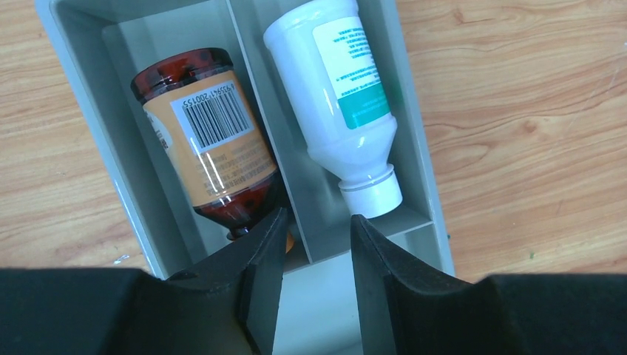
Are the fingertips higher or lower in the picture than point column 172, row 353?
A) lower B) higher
B) higher
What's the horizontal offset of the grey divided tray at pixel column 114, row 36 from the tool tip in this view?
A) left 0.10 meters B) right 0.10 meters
A) left 0.10 meters
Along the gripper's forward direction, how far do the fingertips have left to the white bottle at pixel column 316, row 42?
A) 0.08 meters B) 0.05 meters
B) 0.05 meters
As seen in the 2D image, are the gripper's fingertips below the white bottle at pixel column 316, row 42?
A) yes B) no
A) yes
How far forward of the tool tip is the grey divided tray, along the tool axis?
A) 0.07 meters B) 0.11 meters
A) 0.07 meters
